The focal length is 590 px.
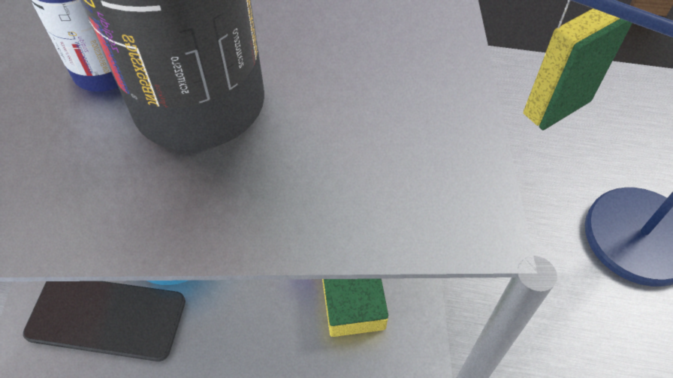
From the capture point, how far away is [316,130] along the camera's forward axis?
379 millimetres

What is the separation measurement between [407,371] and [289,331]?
4.75 inches

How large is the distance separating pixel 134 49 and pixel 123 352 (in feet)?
1.188

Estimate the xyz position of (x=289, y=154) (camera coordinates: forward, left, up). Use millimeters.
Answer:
(368, 29, 22)

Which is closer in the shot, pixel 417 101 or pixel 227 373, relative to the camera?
pixel 417 101

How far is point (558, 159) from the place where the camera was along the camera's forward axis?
71.0 cm

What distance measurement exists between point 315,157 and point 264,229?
0.191 ft

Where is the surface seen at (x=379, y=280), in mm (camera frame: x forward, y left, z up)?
(579, -42, -89)

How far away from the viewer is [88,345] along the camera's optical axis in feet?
1.872

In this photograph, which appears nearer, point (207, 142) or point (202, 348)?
point (207, 142)

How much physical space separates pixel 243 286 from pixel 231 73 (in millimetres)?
326

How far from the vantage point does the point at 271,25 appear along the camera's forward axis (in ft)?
1.426

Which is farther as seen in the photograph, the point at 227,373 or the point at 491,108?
the point at 227,373

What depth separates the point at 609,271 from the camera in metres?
0.627

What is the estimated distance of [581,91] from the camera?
56.0cm

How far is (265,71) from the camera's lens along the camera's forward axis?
40.8cm

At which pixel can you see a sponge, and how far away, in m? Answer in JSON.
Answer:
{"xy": [574, 66], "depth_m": 0.508}

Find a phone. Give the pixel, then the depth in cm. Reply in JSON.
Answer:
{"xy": [107, 319], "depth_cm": 58.5}

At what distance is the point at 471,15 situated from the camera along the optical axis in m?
0.440
